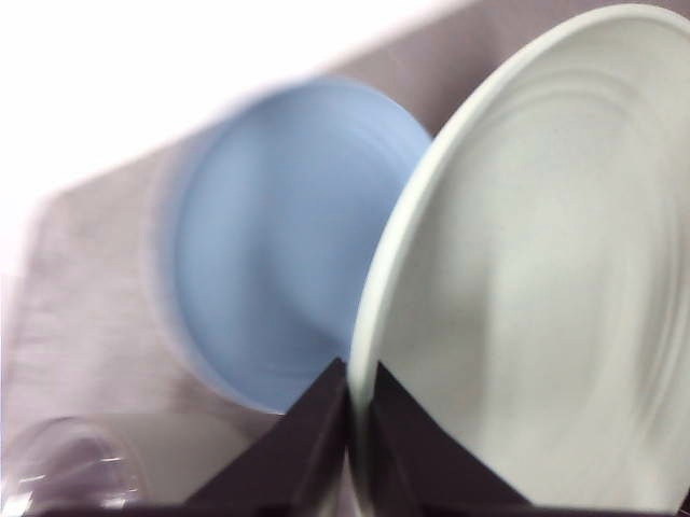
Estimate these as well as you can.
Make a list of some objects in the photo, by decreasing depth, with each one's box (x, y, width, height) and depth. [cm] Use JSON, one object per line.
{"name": "clear glass cup", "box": [1, 415, 249, 102], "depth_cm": 39.3}
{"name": "blue bowl", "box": [163, 79, 267, 334], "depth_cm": 29.5}

